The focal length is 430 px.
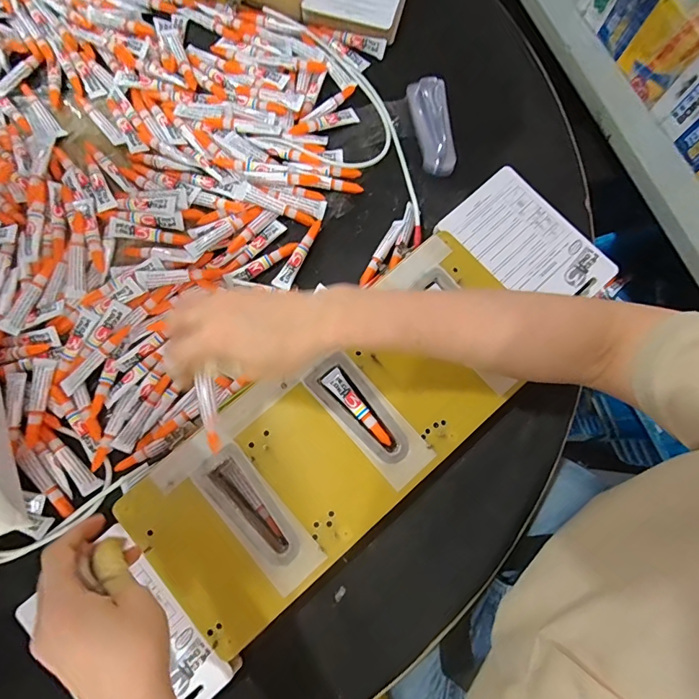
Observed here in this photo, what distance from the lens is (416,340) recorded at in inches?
11.81

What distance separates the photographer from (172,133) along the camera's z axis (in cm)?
49.3

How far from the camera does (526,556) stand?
464 millimetres

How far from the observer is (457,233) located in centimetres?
46.8

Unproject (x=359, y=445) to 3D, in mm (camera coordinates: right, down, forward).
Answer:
(10, 88, 397)

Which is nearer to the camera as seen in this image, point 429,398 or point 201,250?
point 429,398

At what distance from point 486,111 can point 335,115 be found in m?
0.20

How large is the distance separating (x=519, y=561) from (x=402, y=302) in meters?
0.34

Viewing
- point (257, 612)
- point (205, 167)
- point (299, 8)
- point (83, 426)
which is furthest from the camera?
point (299, 8)

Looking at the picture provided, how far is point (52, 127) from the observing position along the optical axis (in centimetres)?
50.1

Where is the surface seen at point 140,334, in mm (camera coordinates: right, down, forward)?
(-219, -15, 453)

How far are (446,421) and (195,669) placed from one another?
0.30 meters

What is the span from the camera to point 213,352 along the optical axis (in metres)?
0.30

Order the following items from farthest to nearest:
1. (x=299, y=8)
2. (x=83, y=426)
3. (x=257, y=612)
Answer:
(x=299, y=8)
(x=83, y=426)
(x=257, y=612)

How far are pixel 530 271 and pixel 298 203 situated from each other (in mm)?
262

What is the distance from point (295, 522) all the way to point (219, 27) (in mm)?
592

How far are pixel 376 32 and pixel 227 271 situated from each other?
351 millimetres

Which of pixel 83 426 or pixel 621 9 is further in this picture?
pixel 621 9

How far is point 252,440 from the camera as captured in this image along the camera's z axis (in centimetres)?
39.7

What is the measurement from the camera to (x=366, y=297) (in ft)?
0.98

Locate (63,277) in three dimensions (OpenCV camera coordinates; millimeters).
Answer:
(-298, -75, 450)

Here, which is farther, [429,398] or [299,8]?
[299,8]

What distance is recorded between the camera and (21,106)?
1.679ft
